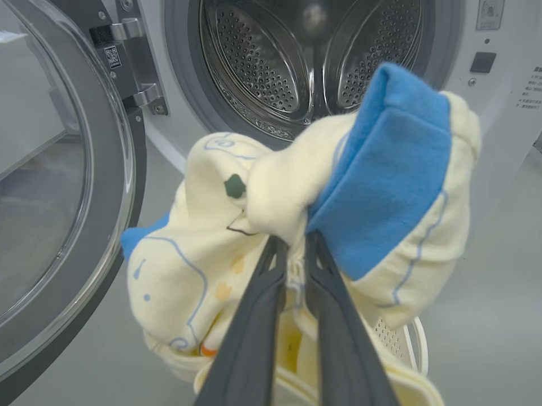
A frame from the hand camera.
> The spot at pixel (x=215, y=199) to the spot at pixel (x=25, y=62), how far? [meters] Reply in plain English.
The straight-line distance between the spot at pixel (x=215, y=199) and the spot at pixel (x=25, y=62) is 0.220 m.
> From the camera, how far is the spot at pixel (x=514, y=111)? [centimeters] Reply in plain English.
From the lens, the spot at pixel (x=514, y=111) is about 29.0 cm away.
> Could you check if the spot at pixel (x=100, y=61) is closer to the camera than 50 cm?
yes
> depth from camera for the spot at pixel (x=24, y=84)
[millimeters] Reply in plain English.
From the lens, the spot at pixel (x=24, y=84) is about 226 mm away.
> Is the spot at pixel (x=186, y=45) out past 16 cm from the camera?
yes
